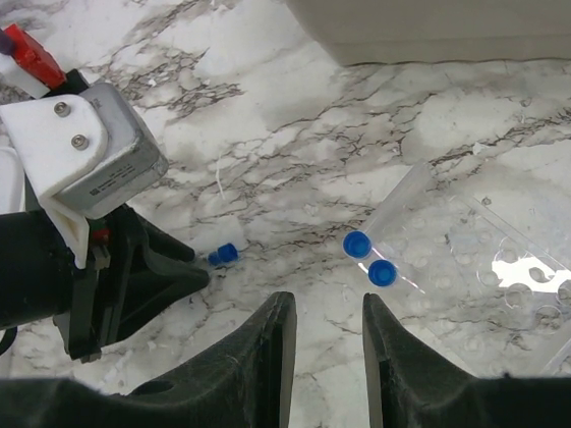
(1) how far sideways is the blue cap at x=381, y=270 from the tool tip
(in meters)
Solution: right 0.024 meters
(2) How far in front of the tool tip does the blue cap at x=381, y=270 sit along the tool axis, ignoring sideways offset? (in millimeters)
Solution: 49 millimeters
